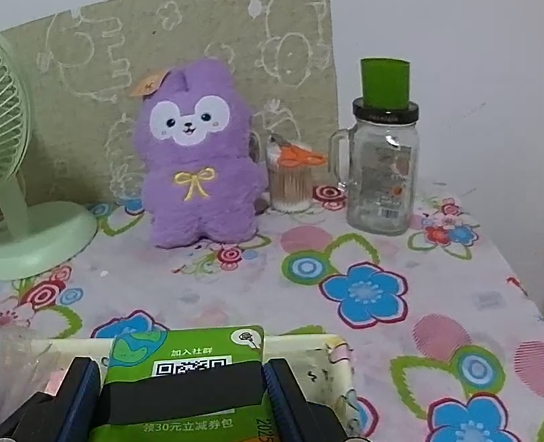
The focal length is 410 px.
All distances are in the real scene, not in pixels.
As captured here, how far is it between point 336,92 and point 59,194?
42.9 centimetres

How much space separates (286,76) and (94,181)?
31.1cm

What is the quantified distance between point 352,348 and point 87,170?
1.459 feet

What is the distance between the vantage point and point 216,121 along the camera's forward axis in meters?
0.448

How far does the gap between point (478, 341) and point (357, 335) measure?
0.110 metres

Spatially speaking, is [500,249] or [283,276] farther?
[500,249]

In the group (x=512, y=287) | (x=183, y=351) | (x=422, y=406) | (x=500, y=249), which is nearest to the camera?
(x=183, y=351)

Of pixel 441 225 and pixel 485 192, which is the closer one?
pixel 441 225

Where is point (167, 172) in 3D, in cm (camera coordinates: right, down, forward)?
(-11.2, -5.3, 43.6)

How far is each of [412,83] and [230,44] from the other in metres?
0.247

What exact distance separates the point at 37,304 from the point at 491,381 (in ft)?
1.425

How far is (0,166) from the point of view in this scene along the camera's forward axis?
34.7cm

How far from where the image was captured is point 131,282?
15.99 inches

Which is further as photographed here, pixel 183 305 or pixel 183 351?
pixel 183 305

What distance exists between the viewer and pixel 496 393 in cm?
26.6

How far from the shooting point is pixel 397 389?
279mm

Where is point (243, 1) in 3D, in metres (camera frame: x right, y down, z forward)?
(-0.022, -0.275, 0.467)

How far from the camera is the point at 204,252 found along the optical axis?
17.55 inches

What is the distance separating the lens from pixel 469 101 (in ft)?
1.768

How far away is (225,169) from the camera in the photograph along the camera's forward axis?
441 millimetres

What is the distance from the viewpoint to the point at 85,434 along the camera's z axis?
0.083 metres

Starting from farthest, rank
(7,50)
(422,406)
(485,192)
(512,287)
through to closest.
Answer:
1. (485,192)
2. (512,287)
3. (7,50)
4. (422,406)

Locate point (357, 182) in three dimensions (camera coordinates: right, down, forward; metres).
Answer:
(0.095, -0.043, 0.448)
